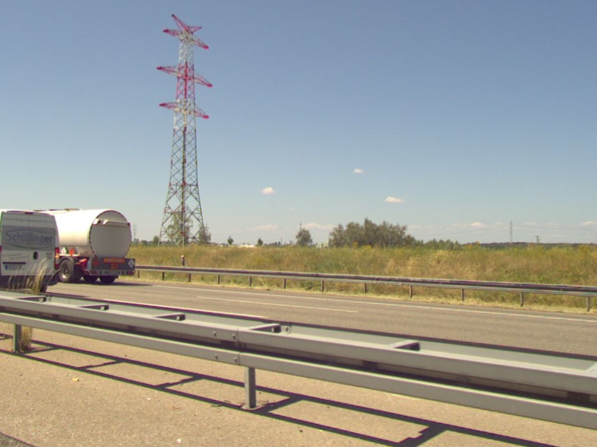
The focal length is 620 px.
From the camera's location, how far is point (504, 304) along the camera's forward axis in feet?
70.9

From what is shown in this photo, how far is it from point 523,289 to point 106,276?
542 inches

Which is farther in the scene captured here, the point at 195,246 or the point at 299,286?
the point at 195,246

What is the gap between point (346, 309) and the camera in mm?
17015

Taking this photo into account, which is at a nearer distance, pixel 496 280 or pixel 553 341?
pixel 553 341

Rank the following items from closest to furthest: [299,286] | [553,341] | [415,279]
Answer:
[553,341]
[415,279]
[299,286]

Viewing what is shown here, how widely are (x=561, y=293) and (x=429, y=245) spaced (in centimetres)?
726

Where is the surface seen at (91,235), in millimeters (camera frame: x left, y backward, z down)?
(5331, -15442, 299)

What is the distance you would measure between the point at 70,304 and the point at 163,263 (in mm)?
10751

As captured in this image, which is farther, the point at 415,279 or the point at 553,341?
the point at 415,279

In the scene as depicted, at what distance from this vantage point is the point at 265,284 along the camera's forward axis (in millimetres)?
30242

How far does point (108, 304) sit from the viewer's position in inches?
610

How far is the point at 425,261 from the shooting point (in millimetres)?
28063

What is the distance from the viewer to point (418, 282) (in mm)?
23640

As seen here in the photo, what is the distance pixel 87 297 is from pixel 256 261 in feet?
55.8

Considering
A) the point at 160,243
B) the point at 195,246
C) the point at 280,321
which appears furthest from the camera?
the point at 195,246

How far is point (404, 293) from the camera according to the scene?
2616 cm

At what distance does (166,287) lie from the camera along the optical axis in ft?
84.6

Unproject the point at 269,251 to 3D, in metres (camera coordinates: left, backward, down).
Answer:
(1.70, -34.07, 1.49)

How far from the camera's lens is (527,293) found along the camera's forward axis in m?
23.6

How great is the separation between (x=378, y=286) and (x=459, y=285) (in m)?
4.76

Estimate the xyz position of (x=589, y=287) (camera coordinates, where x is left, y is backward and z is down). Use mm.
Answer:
(-9031, -20495, 1970)

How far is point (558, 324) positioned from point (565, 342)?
14.0 feet
